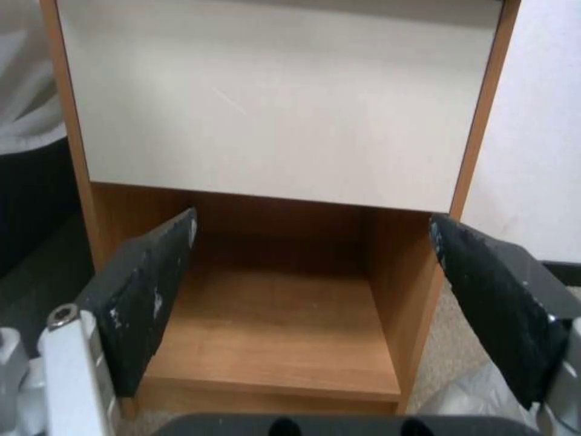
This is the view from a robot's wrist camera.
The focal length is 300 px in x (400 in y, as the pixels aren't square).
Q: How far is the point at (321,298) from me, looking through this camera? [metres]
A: 0.521 metres
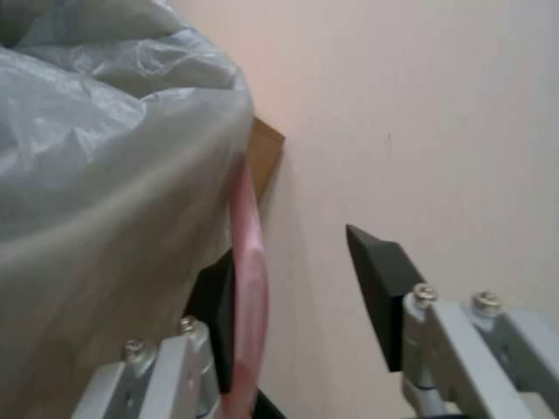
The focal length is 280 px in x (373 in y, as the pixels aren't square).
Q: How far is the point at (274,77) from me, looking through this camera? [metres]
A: 0.611 metres
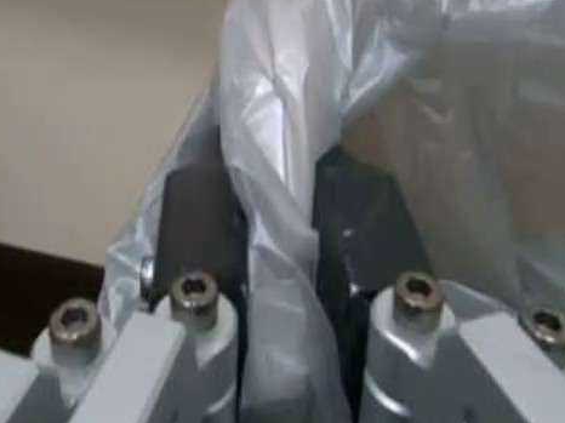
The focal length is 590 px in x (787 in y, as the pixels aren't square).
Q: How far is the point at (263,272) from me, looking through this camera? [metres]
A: 0.109 metres
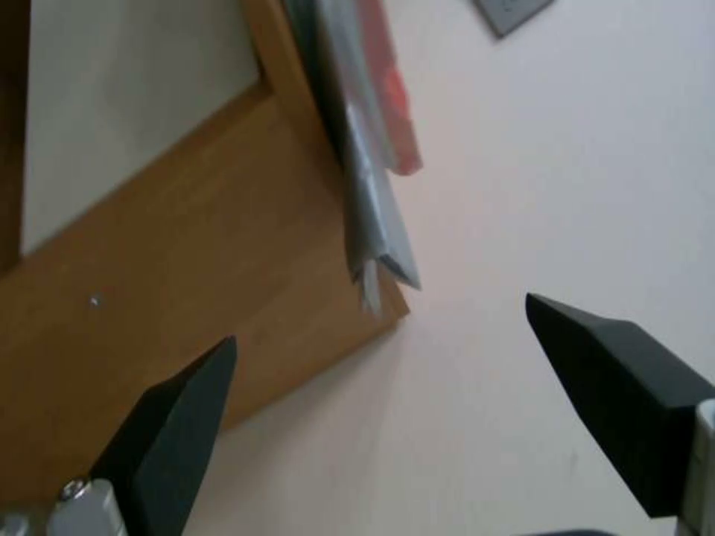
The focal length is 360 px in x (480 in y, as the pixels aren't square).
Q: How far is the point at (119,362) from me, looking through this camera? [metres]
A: 0.275 metres
